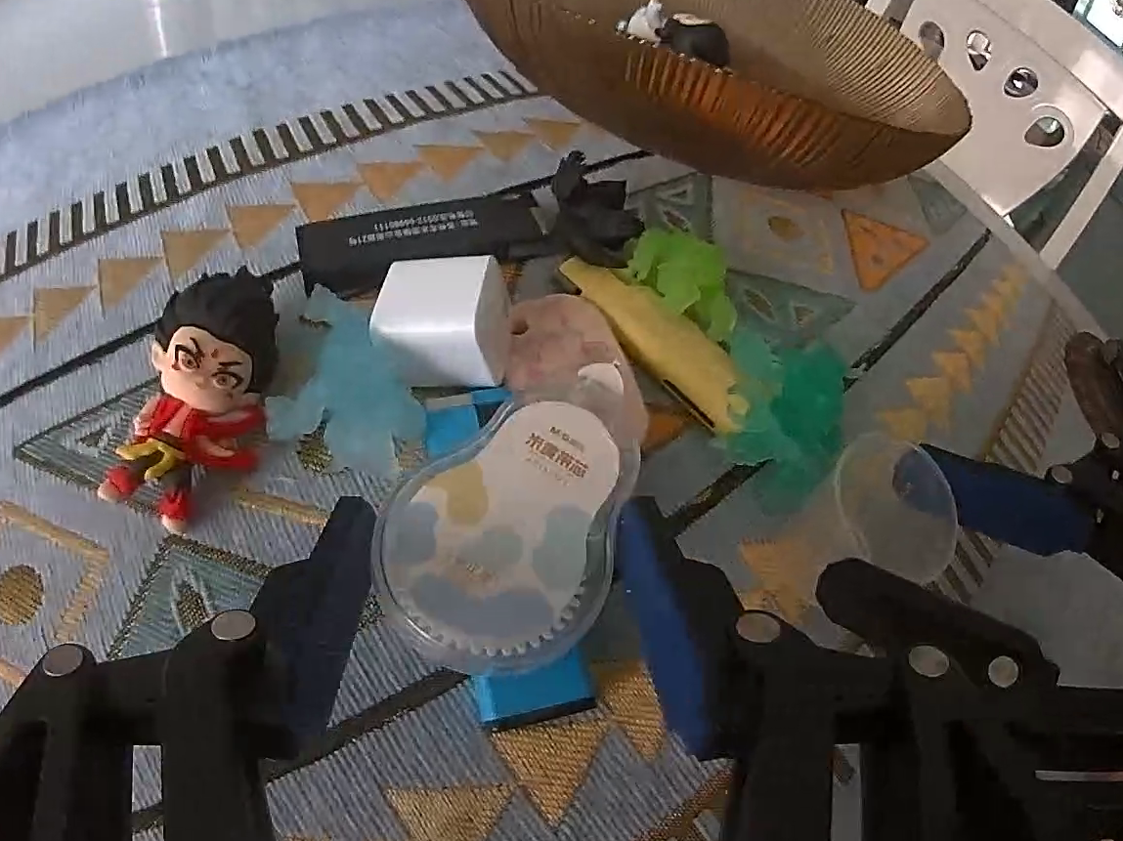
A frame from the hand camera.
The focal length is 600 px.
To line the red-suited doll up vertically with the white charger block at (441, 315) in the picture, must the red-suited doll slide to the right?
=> yes
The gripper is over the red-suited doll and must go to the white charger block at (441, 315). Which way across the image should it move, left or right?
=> right
